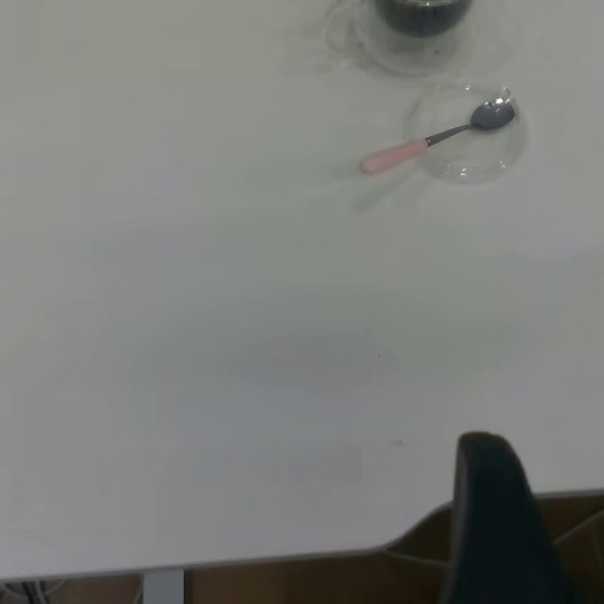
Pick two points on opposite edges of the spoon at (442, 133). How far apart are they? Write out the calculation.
True size ≈ 12.4 cm
Endpoints: (359, 164), (512, 108)
Apparent size = √((512 - 359)² + (164 - 108)²) = 163 px
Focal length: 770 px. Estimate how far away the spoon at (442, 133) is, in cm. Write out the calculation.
Distance = focal length · true size / apparent size = 770 · 12.4 / 163 = 58.6 cm
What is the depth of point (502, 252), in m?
0.532
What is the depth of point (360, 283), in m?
0.522
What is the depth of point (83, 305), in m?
0.515
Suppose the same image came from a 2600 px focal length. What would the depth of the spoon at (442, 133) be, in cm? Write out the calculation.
Distance = focal length · true size / apparent size = 2600 · 12.4 / 163 = 197.8 cm
